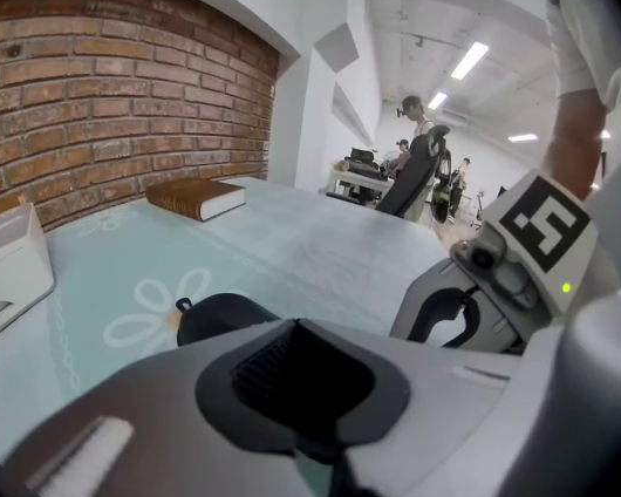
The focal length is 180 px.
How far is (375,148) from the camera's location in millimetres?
4496

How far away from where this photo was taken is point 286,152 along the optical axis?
88.2 centimetres

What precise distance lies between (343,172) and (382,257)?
146.2cm

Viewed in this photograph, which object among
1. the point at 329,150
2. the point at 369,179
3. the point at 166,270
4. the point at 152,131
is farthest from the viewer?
the point at 329,150

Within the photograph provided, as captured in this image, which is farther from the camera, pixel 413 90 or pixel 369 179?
pixel 413 90

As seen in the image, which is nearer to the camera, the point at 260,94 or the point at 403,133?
the point at 260,94

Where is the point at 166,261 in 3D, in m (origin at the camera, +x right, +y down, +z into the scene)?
(-0.204, 0.023, 0.205)

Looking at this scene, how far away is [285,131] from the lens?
830 millimetres

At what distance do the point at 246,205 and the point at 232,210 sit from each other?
50 millimetres

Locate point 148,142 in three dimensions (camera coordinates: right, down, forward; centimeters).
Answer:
(-47.9, -31.6, 34.4)

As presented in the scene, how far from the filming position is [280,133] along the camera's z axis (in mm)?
839

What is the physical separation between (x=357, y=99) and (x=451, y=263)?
2401 mm

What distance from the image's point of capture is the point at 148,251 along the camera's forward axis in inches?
8.25

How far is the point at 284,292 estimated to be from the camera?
0.215 meters

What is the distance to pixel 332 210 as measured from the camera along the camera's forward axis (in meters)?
0.521

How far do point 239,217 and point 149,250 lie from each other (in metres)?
0.198

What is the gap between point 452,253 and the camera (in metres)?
0.143

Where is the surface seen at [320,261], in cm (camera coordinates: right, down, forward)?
(1.6, 2.2, 28.7)

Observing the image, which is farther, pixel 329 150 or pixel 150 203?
pixel 329 150

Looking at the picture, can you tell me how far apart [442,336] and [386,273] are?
12.9cm

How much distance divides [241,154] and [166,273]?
751mm

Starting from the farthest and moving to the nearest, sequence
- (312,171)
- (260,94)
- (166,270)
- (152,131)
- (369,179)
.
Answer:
(369,179) > (312,171) > (260,94) > (152,131) > (166,270)

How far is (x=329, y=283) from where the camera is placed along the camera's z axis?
0.248 metres
